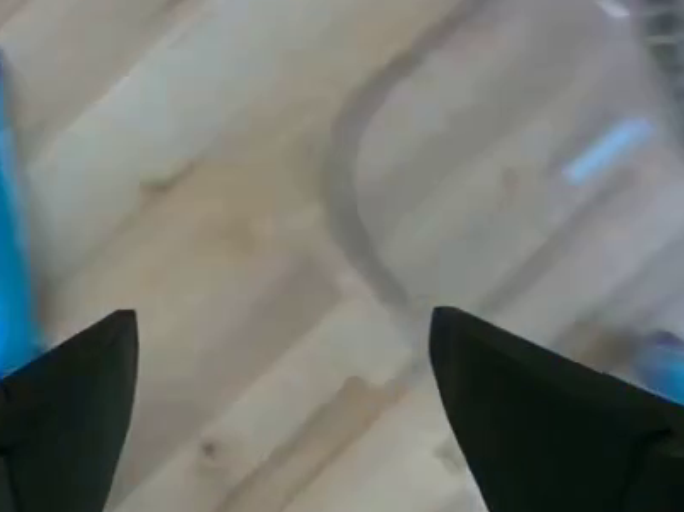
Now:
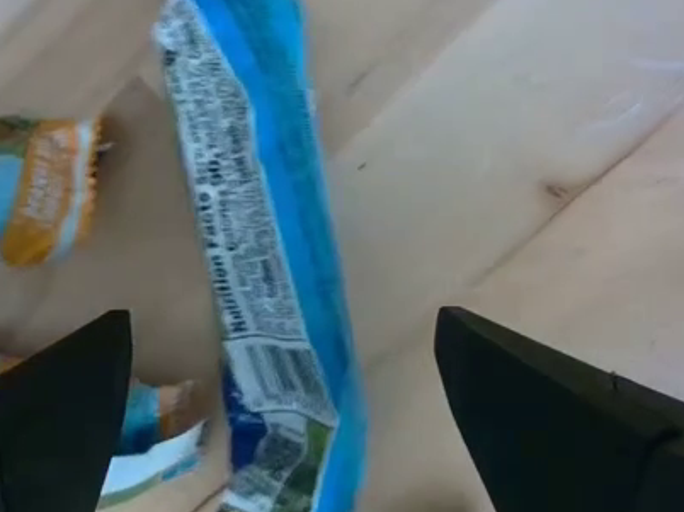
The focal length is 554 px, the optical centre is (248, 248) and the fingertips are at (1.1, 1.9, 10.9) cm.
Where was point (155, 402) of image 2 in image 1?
out of view
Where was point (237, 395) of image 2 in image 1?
out of view
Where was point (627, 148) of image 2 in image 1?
[187, 166]
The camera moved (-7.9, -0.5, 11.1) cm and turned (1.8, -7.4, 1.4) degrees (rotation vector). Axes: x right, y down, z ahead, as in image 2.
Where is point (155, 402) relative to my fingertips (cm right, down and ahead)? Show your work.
Same point in image 1: out of view, so can't triangulate
Depth ≈ 12.1 cm
Right of the camera = (x - centre x) · depth / focal length = (155 - 248) · 12.1 / 554 = -2.0 cm
Down from the camera = (y - centre y) · depth / focal length = (402 - 248) · 12.1 / 554 = 3.4 cm
From the fingertips = (right, down, depth) - fingertips = (-2.0, 3.4, 12.1) - (1.1, 1.9, 10.9) = (-3.1, 1.5, 1.2) cm
Would the fingertips close on that exact spot? no
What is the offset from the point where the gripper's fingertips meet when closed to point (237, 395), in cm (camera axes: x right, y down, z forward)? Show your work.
Same point in image 1: out of view, so can't triangulate
Depth ≈ 11.8 cm
Right of the camera = (x - centre x) · depth / focal length = (237 - 248) · 11.8 / 554 = -0.2 cm
Down from the camera = (y - centre y) · depth / focal length = (395 - 248) · 11.8 / 554 = 3.1 cm
From the fingertips = (right, down, depth) - fingertips = (-0.2, 3.1, 11.8) - (1.1, 1.9, 10.9) = (-1.3, 1.2, 0.9) cm
Would the fingertips close on that exact spot? maybe
